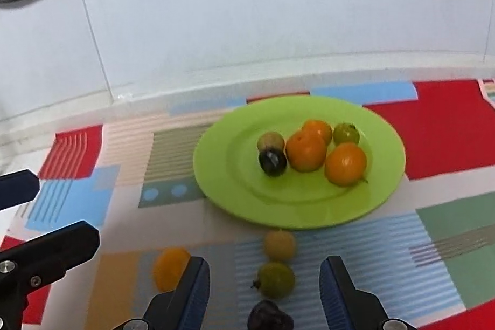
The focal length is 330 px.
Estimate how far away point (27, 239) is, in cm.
28.7
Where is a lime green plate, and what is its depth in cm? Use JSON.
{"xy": [293, 200], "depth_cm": 30.4}
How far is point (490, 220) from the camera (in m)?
0.263
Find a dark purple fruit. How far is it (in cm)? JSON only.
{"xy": [270, 327], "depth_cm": 19.6}
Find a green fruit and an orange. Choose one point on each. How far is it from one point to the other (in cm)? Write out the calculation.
Green fruit: pixel (276, 280), depth ≈ 22.4 cm
Orange: pixel (347, 161), depth ≈ 29.1 cm
Gap in the image plane ≈ 10.9 cm
Depth gap = 29.1 − 22.4 = 6.7 cm
Distance = √(gap in the image plane² + depth gap²) = √(10.9² + 6.7²) = 12.8 cm
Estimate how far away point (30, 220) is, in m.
0.307
